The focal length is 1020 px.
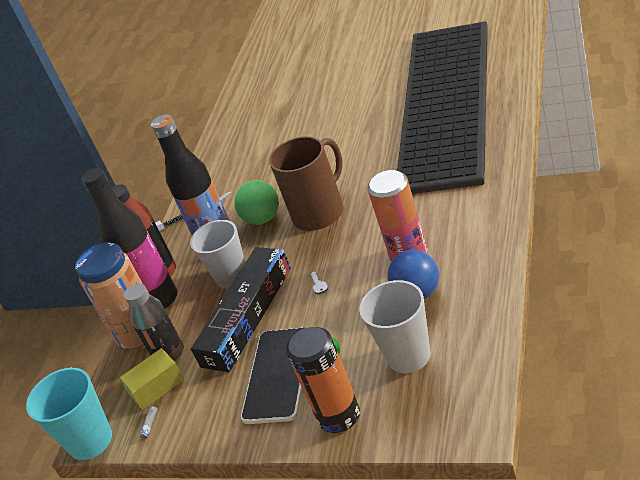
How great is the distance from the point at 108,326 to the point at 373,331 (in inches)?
15.73

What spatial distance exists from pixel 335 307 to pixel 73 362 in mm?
1575

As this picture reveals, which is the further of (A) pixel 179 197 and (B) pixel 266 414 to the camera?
(A) pixel 179 197

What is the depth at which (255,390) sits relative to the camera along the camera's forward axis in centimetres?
127.5

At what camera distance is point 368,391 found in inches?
48.54

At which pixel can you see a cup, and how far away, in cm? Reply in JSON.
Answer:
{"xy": [402, 338], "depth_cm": 118.6}

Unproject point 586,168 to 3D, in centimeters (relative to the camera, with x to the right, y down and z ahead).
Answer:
(71.7, -19.2, 274.4)

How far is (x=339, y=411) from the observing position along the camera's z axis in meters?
1.172

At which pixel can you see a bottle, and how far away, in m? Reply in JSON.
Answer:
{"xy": [129, 237], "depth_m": 1.369}

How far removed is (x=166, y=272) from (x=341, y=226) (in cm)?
26.0

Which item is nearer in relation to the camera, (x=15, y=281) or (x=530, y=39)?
(x=530, y=39)

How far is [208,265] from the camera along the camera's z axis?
1.416 meters

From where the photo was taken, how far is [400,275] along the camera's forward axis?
1.285 m

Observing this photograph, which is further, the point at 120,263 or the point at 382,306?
the point at 120,263

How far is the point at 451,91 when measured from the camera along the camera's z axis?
1630 mm

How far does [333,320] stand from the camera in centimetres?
134.1

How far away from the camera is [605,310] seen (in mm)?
2370

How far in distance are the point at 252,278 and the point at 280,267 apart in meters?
0.047

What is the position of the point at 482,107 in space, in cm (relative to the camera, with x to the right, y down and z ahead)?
(25.2, -20.5, 157.9)
